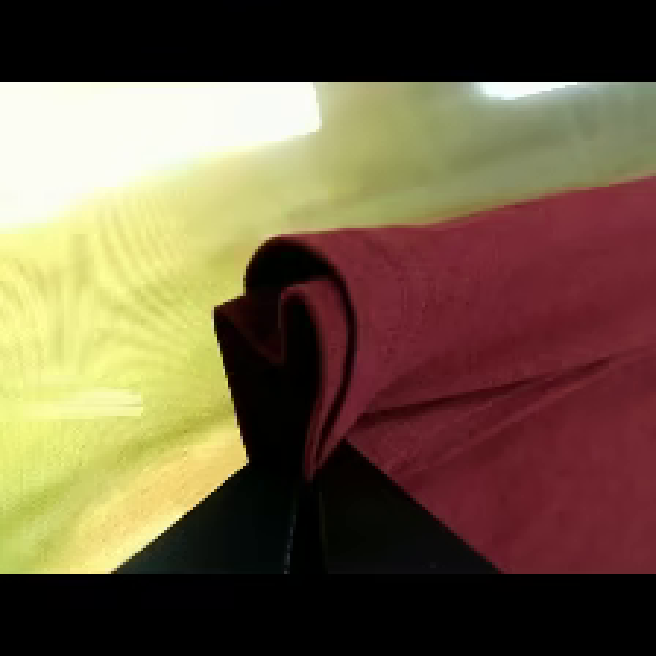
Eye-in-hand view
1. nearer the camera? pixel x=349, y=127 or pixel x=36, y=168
pixel x=36, y=168
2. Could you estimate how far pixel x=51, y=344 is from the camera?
7.1 inches
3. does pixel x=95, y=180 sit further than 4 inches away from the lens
yes
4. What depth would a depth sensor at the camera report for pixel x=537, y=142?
10.5 inches
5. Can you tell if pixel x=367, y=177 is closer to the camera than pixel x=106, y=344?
no
